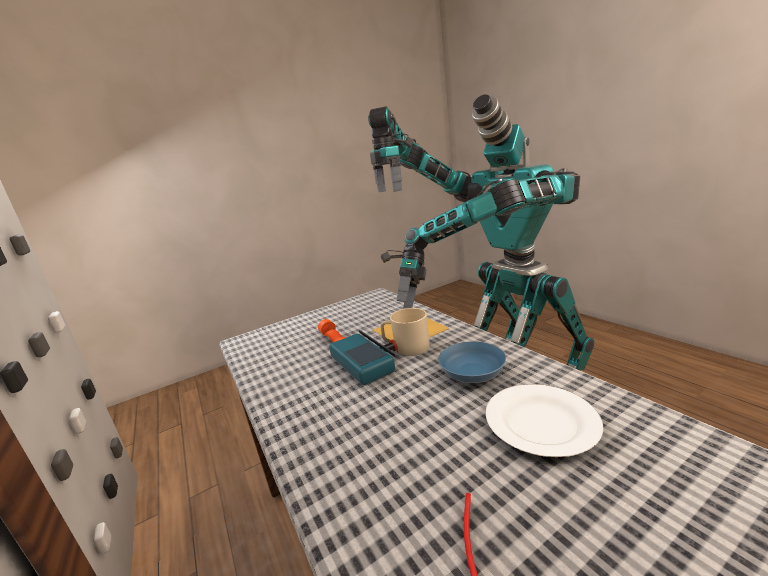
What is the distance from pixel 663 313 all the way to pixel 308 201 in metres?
2.498

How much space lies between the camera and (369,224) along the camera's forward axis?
3.138 meters

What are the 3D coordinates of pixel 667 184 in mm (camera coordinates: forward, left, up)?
(2047, -1576, 575)

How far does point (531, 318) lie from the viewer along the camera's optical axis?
144.7cm

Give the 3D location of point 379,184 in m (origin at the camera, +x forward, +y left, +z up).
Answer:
(1.230, 0.015, 0.346)

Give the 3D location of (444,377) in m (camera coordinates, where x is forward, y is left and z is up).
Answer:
(0.963, -0.158, -0.234)

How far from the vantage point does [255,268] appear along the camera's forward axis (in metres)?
2.728

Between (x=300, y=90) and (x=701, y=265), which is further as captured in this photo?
(x=300, y=90)

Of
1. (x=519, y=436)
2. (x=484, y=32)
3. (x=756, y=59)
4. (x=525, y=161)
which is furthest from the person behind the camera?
(x=484, y=32)

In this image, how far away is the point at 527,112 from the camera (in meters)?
2.643

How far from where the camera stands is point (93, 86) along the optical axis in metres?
2.059

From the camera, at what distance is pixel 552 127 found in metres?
2.517

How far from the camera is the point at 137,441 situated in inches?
80.62

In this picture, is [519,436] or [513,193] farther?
[513,193]

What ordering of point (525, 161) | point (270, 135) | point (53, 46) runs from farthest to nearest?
point (270, 135)
point (53, 46)
point (525, 161)

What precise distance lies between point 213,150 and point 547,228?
2424mm

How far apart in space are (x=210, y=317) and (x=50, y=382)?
168.5 cm

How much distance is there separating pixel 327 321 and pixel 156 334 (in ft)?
5.989

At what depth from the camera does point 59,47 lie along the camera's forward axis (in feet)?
6.424

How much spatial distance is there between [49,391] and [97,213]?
1.636m

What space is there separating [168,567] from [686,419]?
1.685m

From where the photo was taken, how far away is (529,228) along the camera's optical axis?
4.348ft
